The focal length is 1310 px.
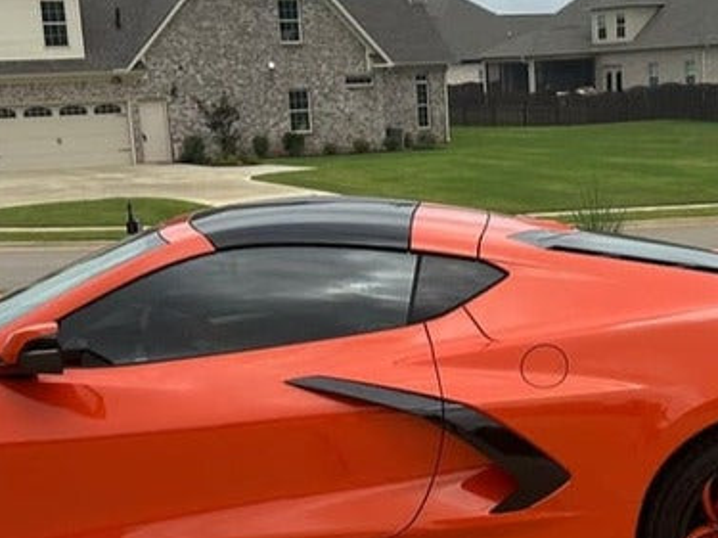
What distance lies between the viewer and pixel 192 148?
40.8m

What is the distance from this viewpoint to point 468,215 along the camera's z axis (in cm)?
447

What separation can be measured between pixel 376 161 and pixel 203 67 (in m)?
6.72

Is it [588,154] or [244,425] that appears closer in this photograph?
[244,425]

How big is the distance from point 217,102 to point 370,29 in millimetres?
7063

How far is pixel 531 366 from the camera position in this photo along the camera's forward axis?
12.3ft

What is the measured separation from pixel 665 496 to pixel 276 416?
113cm

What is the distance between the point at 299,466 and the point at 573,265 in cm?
102

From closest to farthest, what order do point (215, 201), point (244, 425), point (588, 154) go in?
point (244, 425)
point (215, 201)
point (588, 154)

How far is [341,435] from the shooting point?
372 centimetres

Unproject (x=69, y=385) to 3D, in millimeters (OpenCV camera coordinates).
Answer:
(-841, 340, 3789)

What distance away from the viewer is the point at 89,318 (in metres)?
3.90

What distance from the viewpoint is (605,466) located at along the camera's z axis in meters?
3.69

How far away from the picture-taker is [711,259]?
4272 mm

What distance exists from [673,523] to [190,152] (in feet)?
124

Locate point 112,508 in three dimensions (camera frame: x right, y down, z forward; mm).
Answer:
(-713, 690, 3736)

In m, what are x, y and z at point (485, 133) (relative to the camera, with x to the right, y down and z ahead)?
(4.97, -5.32, 52.36)

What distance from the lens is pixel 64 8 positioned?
3968 cm

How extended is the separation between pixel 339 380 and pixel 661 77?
60445 millimetres

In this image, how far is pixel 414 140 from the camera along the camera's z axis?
45414 mm

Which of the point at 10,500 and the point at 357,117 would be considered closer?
the point at 10,500

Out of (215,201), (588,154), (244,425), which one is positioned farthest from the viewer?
(588,154)

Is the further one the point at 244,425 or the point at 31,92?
the point at 31,92
